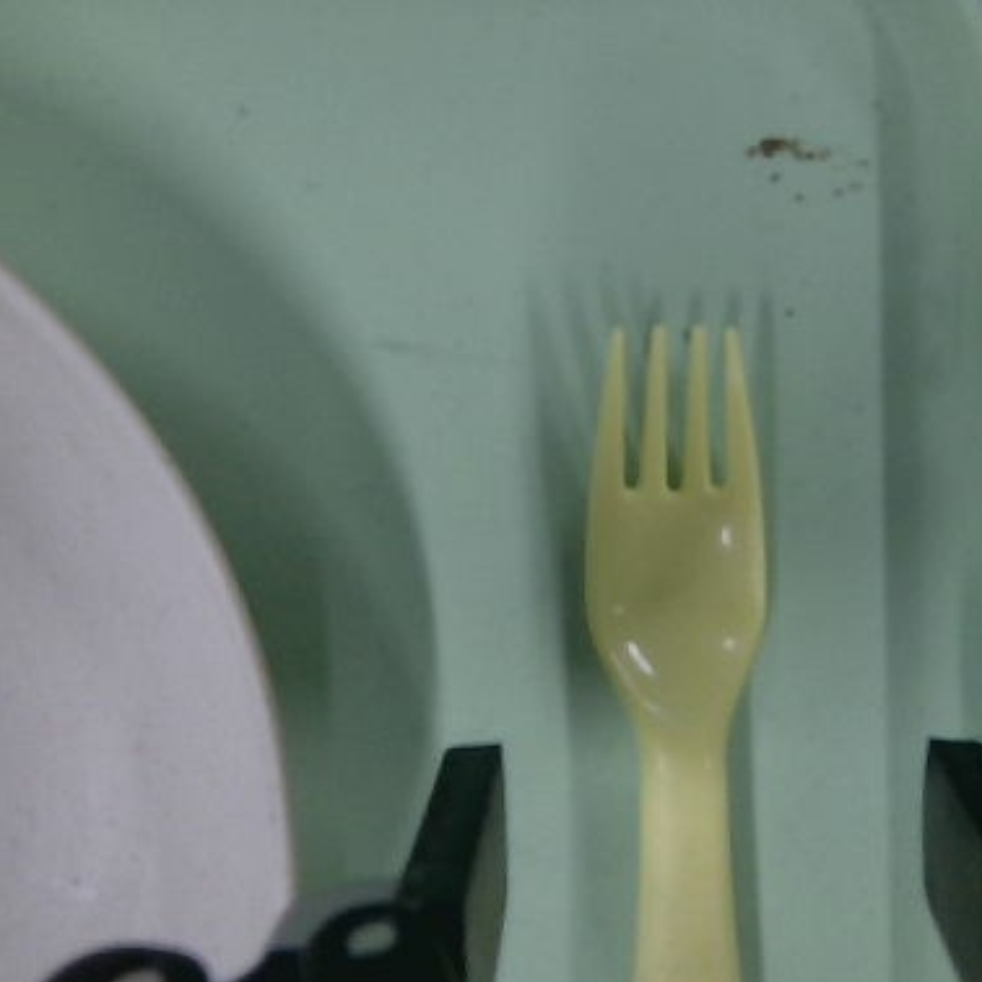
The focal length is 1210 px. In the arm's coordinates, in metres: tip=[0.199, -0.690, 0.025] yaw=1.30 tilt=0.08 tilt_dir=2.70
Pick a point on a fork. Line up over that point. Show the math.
Fork: pixel (679, 609)
Going straight down, the gripper lands at: (705, 773)
Error right in the image: about -0.004 m
Error up in the image: about 0.024 m
Image right, in the arm's axes = (cos(yaw), sin(yaw)) = (cos(1.30), sin(1.30)) = (0.267, 0.964)
Image up, in the arm's axes = (-sin(yaw), cos(yaw)) = (-0.964, 0.267)
Move = error right * image right + error up * image up = -0.004 * (0.267, 0.964) + 0.024 * (-0.964, 0.267) = (-0.024, 0.003) m
Target = tip + move = (0.199, -0.690) + (-0.024, 0.003) = (0.175, -0.687) m
Distance to move = sqrt((-0.024)^2 + 0.003^2) = 0.024 m
Lined up before the move (within 0.02 m)? 0.024 >= 0.02, so no
